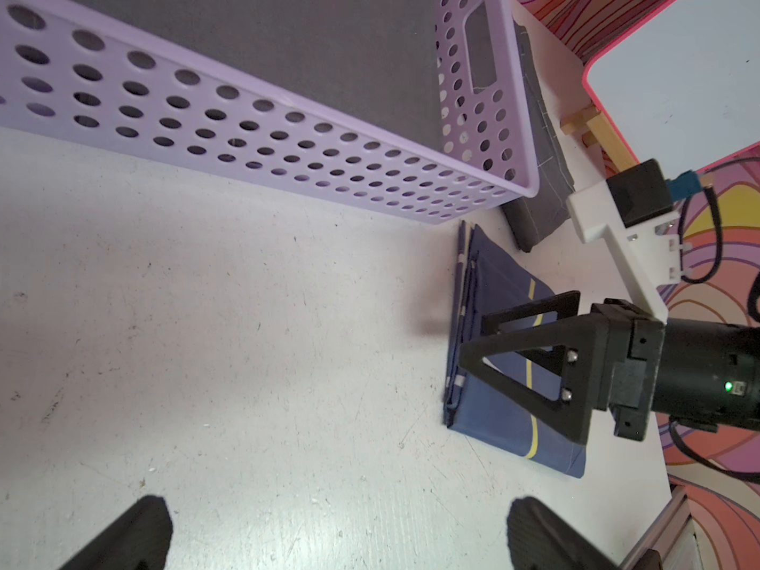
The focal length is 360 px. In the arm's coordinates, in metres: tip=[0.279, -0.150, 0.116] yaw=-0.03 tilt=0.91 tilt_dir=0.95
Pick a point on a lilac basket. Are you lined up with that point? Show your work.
Lilac basket: pixel (45, 68)
Going straight down, the gripper lands at: (213, 467)
Offset right in the picture ≈ -0.083 m
Offset up in the picture ≈ 0.132 m
Picture right, in the arm's axes = (cos(yaw), sin(yaw)) = (cos(-0.03), sin(-0.03)) = (1.000, -0.030)
Picture up, in the arm's axes = (-sin(yaw), cos(yaw)) = (0.030, 1.000)
Move = offset right × picture right + offset up × picture up = -0.083 × (1.000, -0.030) + 0.132 × (0.030, 1.000) = (-0.079, 0.134) m
Target = tip + move = (0.279, -0.150) + (-0.079, 0.134) = (0.200, -0.016) m
Length of the move = √((-0.079)² + 0.134²) = 0.156 m
Lined up (within 0.02 m)? 0.156 ≥ 0.02, so no
